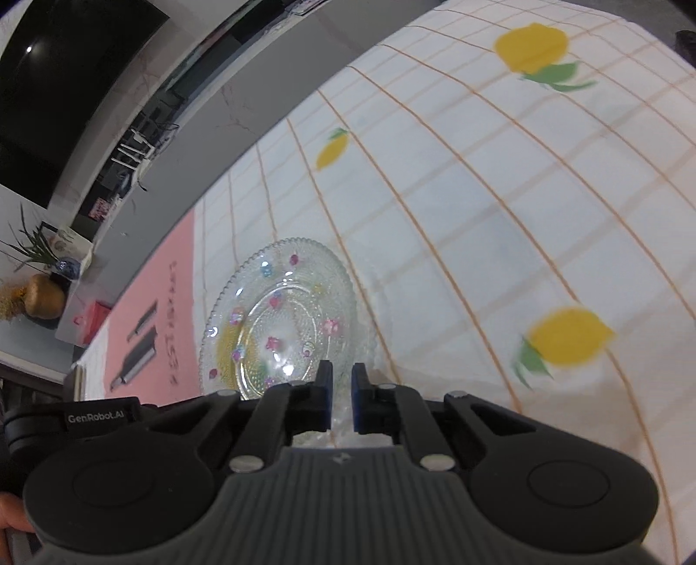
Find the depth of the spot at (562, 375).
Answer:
11.8 cm
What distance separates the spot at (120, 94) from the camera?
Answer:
102.9 cm
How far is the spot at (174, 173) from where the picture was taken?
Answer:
124.7 cm
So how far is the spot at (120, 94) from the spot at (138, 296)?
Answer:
132.4 cm
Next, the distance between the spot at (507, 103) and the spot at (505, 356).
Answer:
17.3 cm
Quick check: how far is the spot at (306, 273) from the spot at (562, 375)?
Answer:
15.6 cm
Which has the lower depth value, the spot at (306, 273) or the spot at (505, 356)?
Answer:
the spot at (505, 356)
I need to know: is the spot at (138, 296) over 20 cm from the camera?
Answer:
yes
